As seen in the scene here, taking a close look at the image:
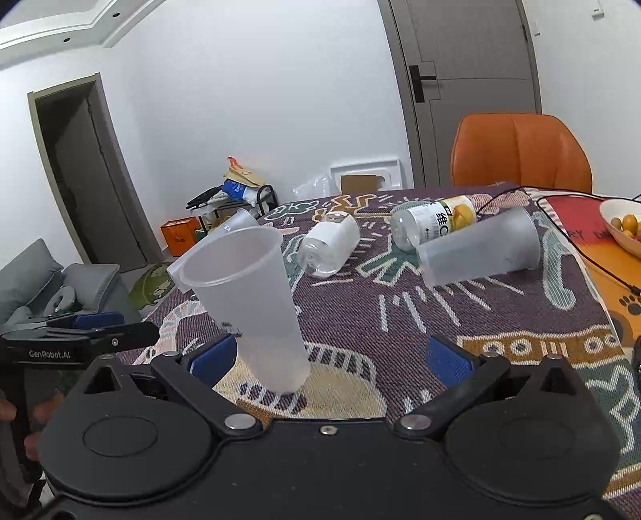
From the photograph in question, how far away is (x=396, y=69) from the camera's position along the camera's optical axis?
1.45 meters

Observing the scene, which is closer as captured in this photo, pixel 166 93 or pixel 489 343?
pixel 489 343

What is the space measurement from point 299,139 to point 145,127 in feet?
4.88

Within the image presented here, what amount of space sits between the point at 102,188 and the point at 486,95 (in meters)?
3.29

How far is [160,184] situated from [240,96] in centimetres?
118.2

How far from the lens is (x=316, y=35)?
1.45 metres

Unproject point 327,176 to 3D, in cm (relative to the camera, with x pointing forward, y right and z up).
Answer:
(186.9, -0.9, 58.0)

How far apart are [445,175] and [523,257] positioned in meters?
1.60

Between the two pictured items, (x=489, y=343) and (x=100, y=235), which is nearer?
(x=489, y=343)

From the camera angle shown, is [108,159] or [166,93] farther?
[108,159]

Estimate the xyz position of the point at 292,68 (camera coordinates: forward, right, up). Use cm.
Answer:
(161.6, -23.6, 127.7)

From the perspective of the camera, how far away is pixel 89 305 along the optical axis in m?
1.26

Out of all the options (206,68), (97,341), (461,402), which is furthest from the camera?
(206,68)

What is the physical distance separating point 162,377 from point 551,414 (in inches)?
3.98

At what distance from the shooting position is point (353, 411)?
247 millimetres

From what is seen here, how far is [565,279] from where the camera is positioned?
0.29 metres

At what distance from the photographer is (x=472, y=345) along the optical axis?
0.27 m

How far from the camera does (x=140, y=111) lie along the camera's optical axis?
1.99 m

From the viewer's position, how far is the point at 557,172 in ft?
2.25

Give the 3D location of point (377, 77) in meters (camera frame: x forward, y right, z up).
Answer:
(1.528, 0.291, 1.136)

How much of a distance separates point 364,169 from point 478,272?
5.405 feet

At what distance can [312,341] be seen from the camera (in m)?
0.34

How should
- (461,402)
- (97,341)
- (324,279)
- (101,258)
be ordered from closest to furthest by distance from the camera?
1. (461,402)
2. (97,341)
3. (324,279)
4. (101,258)
